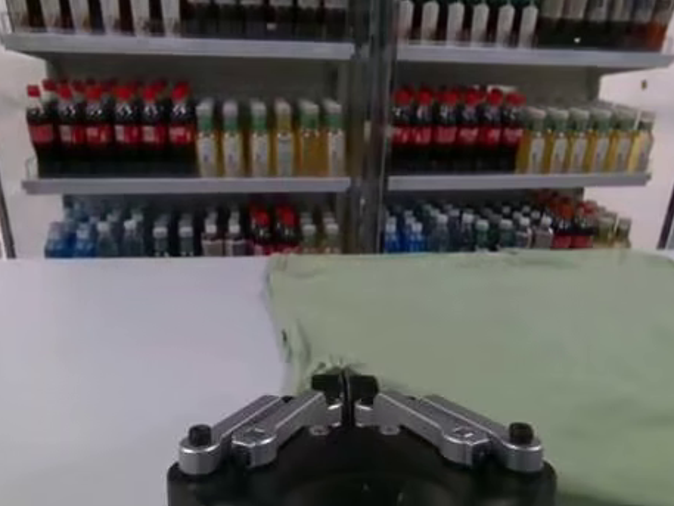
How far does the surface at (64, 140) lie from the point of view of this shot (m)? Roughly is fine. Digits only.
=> 1.2
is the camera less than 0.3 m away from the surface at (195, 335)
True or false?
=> false
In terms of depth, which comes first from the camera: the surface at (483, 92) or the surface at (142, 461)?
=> surface at (142, 461)
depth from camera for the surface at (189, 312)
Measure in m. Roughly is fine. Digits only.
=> 0.5
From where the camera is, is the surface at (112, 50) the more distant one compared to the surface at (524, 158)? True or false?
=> false
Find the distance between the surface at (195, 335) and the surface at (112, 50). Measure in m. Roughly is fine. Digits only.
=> 1.1
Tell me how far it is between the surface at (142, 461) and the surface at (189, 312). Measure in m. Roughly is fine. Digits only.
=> 0.2
